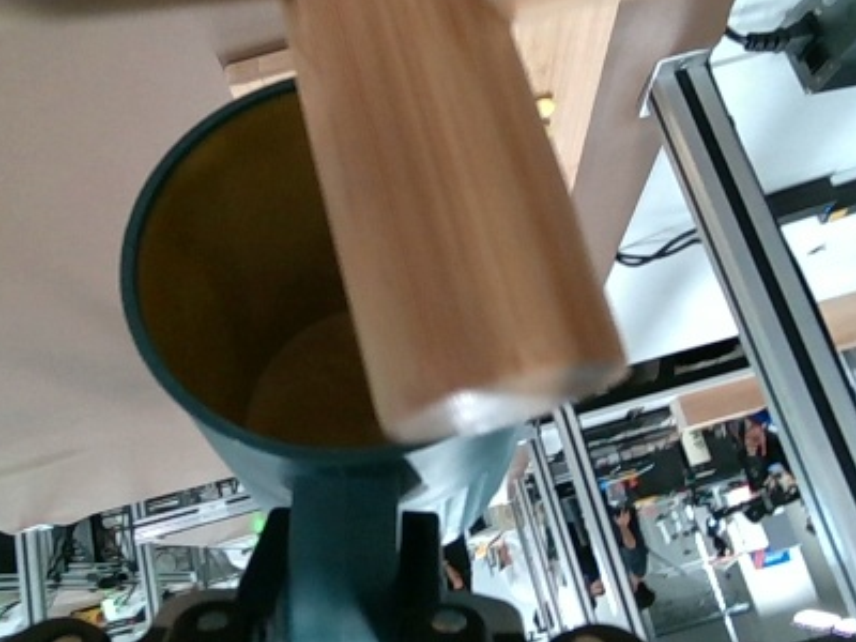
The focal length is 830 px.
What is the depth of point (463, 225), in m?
0.08
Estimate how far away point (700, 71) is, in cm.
60.8
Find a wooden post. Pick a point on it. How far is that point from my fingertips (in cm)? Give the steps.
Where the fingertips would meet: at (350, 588), depth ≈ 16.4 cm
Wooden post: at (484, 324), depth ≈ 7.3 cm
Forward = object depth - fingertip depth = 7.3 - 16.4 = -9.1 cm
Right of the fingertips ≈ 1.8 cm
Down from the fingertips ≈ -5.8 cm
Distance = sqrt(forward^2 + right^2 + down^2) = sqrt((-9.1)^2 + 1.8^2 + (-5.8)^2) = 10.9 cm
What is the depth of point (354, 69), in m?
0.08
